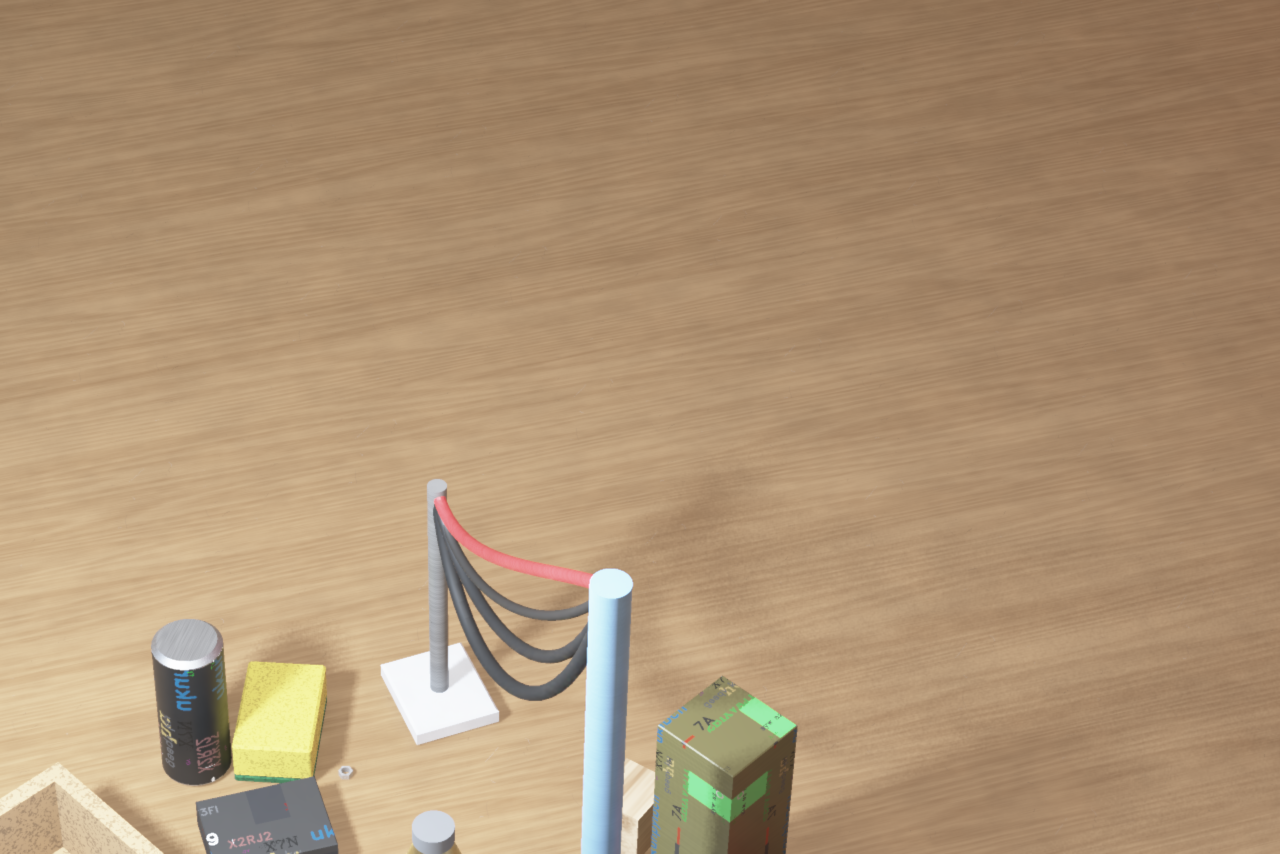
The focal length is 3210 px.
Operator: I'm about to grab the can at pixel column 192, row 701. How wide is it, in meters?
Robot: Around 0.05 metres.
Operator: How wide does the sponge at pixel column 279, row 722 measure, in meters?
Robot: Around 0.06 metres.
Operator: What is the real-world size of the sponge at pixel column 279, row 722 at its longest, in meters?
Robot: Around 0.10 metres.
